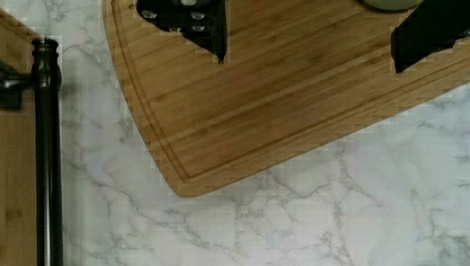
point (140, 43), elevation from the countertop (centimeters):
1.6
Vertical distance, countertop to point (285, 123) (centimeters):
1.6
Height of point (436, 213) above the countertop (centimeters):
0.0
